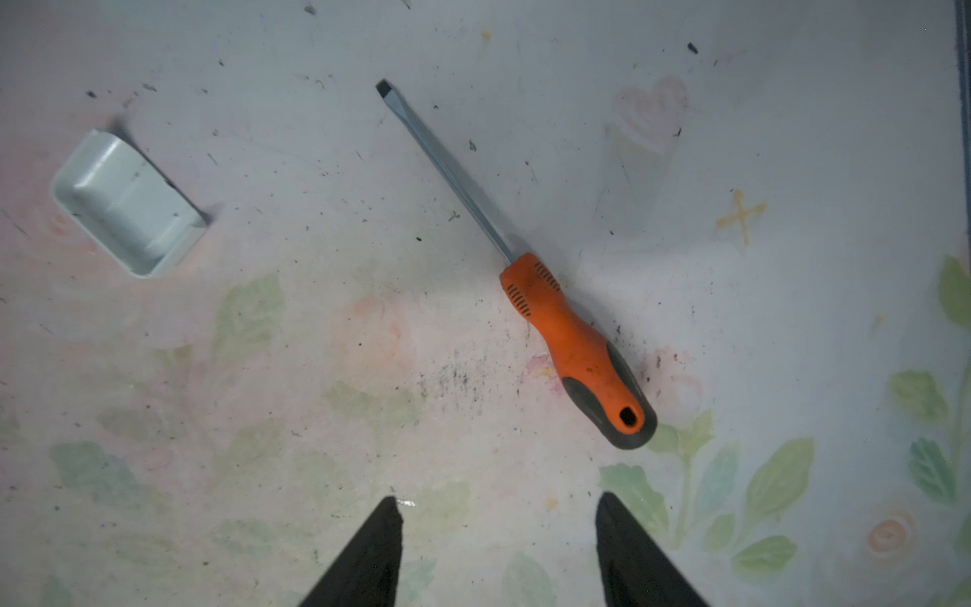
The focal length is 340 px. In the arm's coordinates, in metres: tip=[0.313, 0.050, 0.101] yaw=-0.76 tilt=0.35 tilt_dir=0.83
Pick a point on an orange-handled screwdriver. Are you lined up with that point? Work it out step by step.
Orange-handled screwdriver: pixel (572, 335)
Spot straight below the gripper: (491, 397)
Offset right in the picture ≈ 0.038 m
Offset up in the picture ≈ 0.035 m
Picture right, in the arm's axes = (cos(yaw), sin(yaw)) = (cos(-0.76), sin(-0.76)) = (0.725, -0.689)
Picture up, in the arm's axes = (-sin(yaw), cos(yaw)) = (0.689, 0.725)
Move = offset right * picture right + offset up * picture up = 0.038 * (0.725, -0.689) + 0.035 * (0.689, 0.725) = (0.052, -0.001) m
Goal = tip + move = (0.313, 0.050) + (0.052, -0.001) = (0.365, 0.049) m
Distance to move = sqrt(0.052^2 + (-0.001)^2) = 0.052 m
Lined up (within 0.02 m)? 0.052 >= 0.02, so no
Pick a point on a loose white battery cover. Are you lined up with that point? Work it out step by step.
Loose white battery cover: pixel (129, 202)
Spot straight below the gripper: (491, 397)
Offset right in the picture ≈ -0.171 m
Offset up in the picture ≈ 0.094 m
Picture right, in the arm's axes = (cos(yaw), sin(yaw)) = (cos(-0.76), sin(-0.76)) = (0.725, -0.689)
Picture up, in the arm's axes = (-sin(yaw), cos(yaw)) = (0.689, 0.725)
Move = offset right * picture right + offset up * picture up = -0.171 * (0.725, -0.689) + 0.094 * (0.689, 0.725) = (-0.059, 0.186) m
Goal = tip + move = (0.313, 0.050) + (-0.059, 0.186) = (0.254, 0.236) m
Distance to move = sqrt((-0.059)^2 + 0.186^2) = 0.195 m
Lined up (within 0.02 m)? 0.195 >= 0.02, so no
